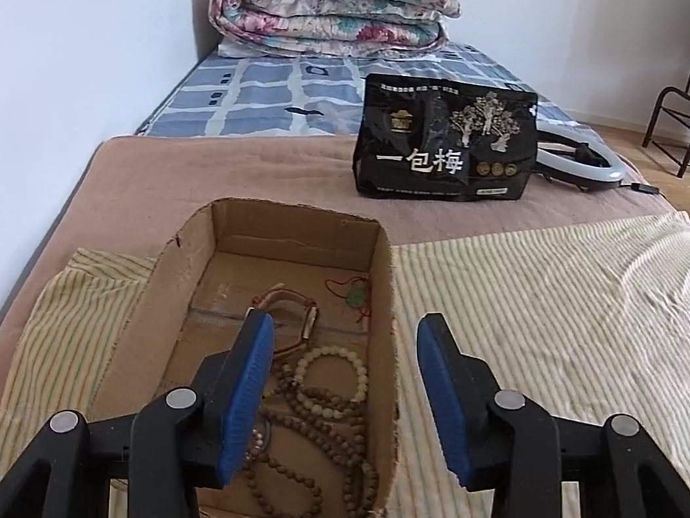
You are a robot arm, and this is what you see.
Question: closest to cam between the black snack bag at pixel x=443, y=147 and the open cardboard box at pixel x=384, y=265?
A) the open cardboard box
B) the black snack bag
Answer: A

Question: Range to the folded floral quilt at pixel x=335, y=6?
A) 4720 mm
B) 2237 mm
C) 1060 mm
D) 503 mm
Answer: C

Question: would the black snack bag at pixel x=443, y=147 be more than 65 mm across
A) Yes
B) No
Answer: A

